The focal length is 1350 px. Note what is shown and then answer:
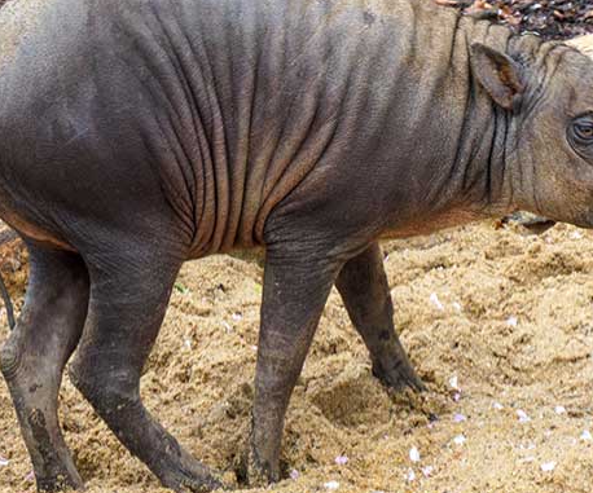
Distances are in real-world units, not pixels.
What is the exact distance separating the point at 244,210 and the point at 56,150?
83cm

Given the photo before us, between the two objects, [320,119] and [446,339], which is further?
[446,339]

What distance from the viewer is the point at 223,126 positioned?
17.4 ft

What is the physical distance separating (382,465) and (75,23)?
86.8 inches

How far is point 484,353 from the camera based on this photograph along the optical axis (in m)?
6.59

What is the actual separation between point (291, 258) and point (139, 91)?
93cm

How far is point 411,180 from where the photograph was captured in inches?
215

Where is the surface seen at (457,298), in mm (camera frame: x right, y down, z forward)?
(840, 270, 7017)

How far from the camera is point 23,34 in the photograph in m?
5.03

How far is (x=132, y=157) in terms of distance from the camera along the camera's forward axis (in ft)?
16.7

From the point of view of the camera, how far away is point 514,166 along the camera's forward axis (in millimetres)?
5692

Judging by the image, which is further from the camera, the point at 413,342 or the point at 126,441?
the point at 413,342

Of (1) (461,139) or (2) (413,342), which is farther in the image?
(2) (413,342)

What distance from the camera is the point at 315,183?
5327 millimetres

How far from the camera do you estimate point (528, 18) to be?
9.07 metres

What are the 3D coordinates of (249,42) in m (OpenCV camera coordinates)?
(-0.18, -0.80, 5.24)

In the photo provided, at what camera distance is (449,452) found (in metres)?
5.73

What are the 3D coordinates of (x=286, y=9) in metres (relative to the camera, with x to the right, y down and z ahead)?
(-0.04, -0.93, 5.30)

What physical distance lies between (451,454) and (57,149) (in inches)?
82.0

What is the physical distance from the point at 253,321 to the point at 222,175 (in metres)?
1.67

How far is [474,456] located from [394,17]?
185cm
